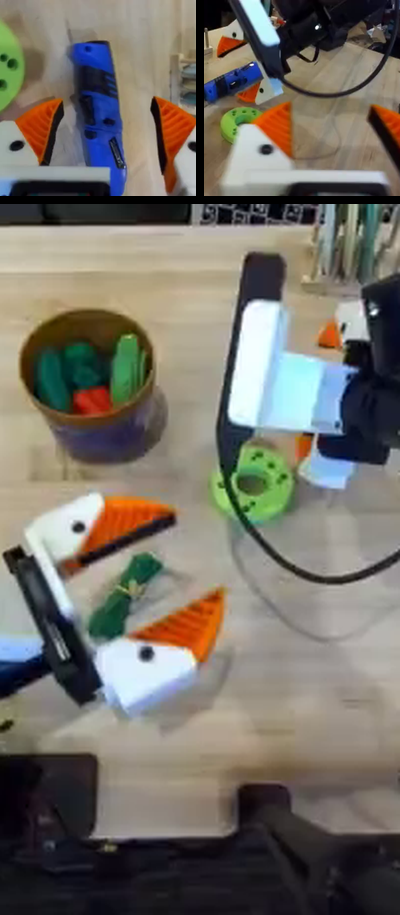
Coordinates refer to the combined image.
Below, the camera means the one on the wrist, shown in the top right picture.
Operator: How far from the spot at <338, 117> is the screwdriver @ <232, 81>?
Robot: around 25.6 cm
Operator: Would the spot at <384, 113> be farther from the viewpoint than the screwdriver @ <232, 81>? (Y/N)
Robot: N
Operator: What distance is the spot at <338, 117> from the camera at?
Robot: around 46.9 cm
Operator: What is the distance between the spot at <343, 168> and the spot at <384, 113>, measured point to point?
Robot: around 22.5 cm
